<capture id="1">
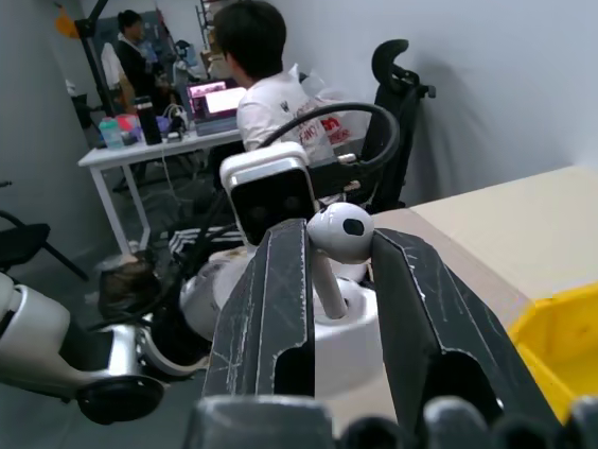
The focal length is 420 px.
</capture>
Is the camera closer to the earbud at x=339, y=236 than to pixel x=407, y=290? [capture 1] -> no
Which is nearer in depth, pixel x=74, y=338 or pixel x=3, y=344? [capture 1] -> Pixel x=3, y=344 is closer.
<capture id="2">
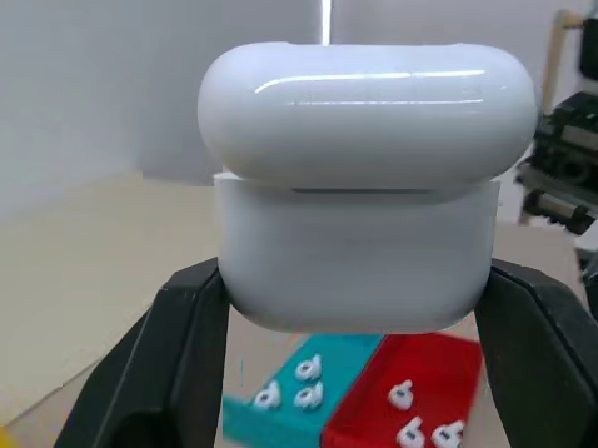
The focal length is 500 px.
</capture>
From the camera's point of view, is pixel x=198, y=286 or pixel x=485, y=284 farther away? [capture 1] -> The farther one is pixel x=485, y=284.
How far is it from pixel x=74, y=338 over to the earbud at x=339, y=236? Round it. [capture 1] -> I get 30 centimetres.
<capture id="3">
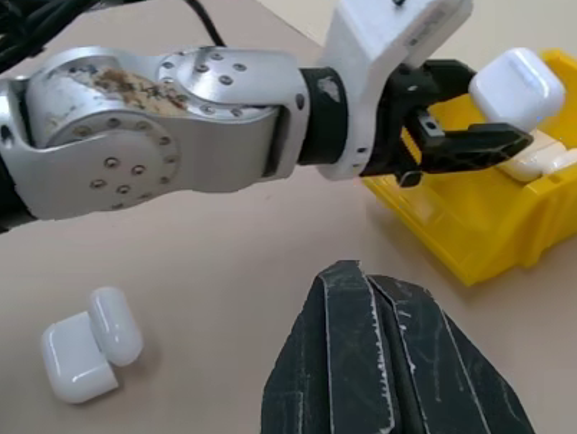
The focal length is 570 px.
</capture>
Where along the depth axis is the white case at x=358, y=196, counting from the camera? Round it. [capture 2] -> That's 8 centimetres.
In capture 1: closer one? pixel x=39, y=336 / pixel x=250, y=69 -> Looks like pixel x=39, y=336.
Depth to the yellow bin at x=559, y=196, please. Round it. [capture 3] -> 32 centimetres, roughly.
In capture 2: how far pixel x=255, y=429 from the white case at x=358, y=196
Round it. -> Straight line: 25 centimetres.
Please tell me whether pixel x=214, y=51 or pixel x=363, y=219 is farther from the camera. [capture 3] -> Pixel x=363, y=219 is farther.
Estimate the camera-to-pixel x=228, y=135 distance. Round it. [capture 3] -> The depth is 25 centimetres.
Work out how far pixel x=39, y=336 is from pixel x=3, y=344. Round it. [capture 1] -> Close to 2 centimetres.
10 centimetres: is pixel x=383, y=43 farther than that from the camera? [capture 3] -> yes
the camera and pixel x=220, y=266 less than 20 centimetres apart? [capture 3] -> no
